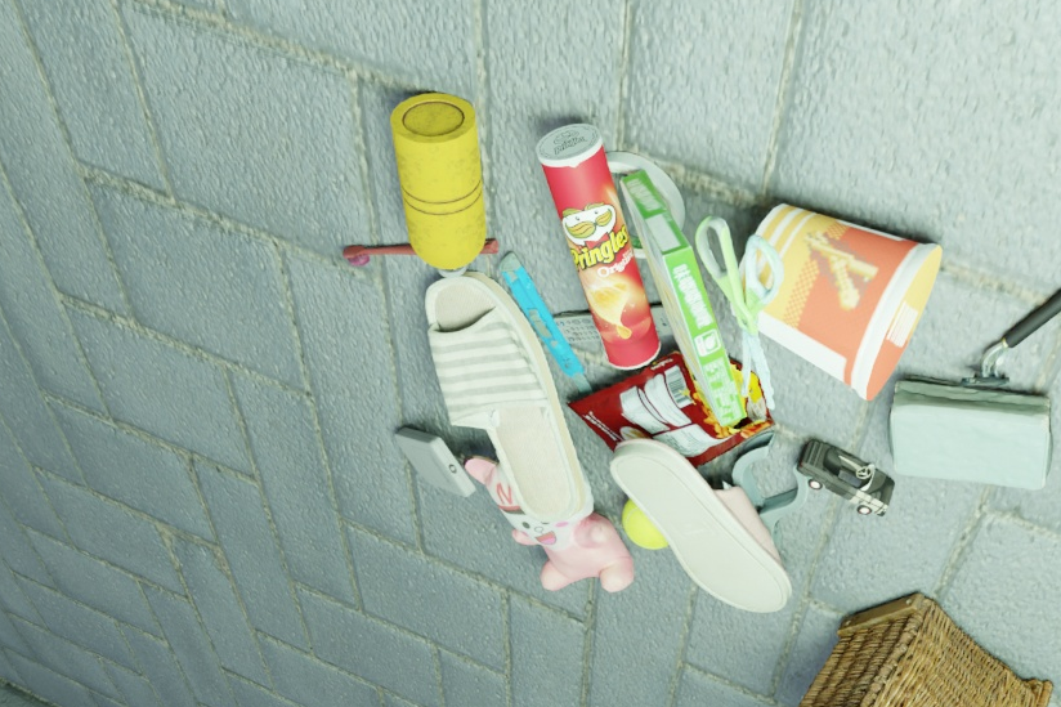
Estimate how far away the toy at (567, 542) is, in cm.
129.5
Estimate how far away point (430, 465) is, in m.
1.317
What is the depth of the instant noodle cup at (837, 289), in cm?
89.2
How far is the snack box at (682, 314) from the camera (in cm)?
92.9
